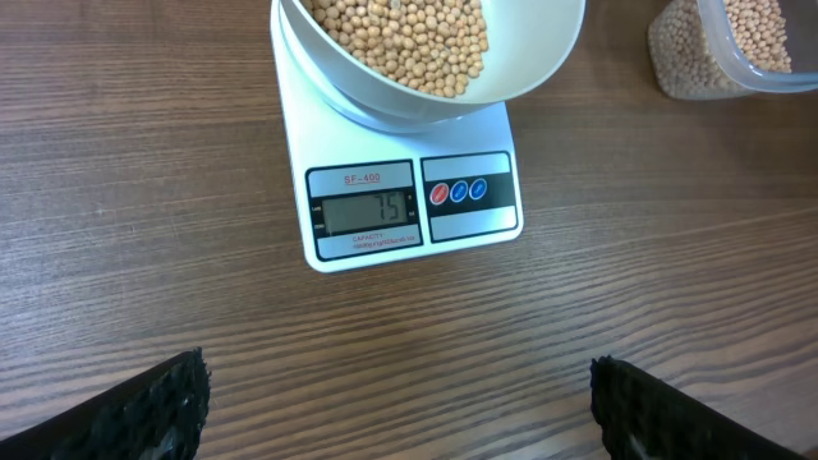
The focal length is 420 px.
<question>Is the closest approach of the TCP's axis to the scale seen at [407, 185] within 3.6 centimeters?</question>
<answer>yes</answer>
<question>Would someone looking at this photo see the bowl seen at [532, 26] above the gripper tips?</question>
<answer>yes</answer>
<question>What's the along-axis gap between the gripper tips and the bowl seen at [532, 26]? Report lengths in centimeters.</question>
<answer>20.7 centimeters</answer>
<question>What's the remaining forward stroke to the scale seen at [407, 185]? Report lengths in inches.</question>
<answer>7.0 inches</answer>
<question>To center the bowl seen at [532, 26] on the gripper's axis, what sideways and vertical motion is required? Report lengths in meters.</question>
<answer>right: 0.074 meters and up: 0.074 meters</answer>
